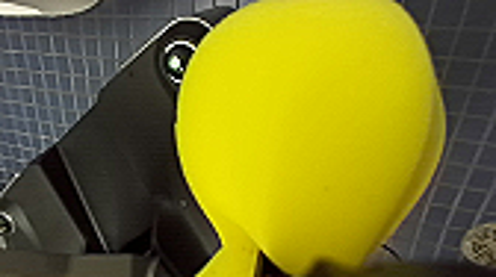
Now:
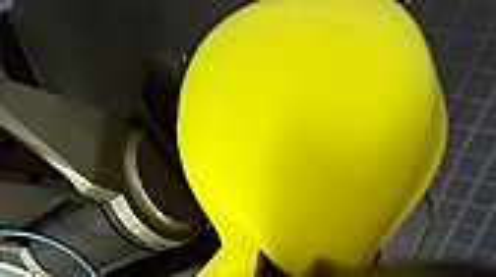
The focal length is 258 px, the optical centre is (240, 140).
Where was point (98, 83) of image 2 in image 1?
[125, 206]
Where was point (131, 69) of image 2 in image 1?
[148, 202]
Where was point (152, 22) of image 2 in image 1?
[161, 179]
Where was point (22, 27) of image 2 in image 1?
[68, 159]
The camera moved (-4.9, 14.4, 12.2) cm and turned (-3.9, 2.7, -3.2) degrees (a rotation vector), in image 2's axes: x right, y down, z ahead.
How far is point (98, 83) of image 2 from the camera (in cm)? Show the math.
Match in image 1: (125, 206)
Lens distortion: small
With the camera's turn undone = (125, 206) rotated by (3.9, -2.7, 3.2) degrees = (109, 182)
Parallax in y = 182 - 83 = 99 px
Pixels from centre = 182 - 140 = 42 px
Depth = (focal length * move down - pixels from centre * move ahead) / parallax = (258 * 14.4 - 42 * 12.2) / 99 = (3715.2 - 512.4) / 99 = 3202.8 / 99 = 32.4 cm
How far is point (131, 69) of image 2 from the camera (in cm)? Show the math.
Match in image 1: (148, 202)
Lens distortion: small
With the camera's turn undone = (148, 202) rotated by (3.9, -2.7, 3.2) degrees = (133, 179)
Parallax in y = 179 - 69 = 110 px
Pixels from centre = 179 - 140 = 39 px
Depth = (focal length * move down - pixels from centre * move ahead) / parallax = (258 * 14.4 - 39 * 12.2) / 110 = (3715.2 - 475.8) / 110 = 3239.4 / 110 = 29.4 cm
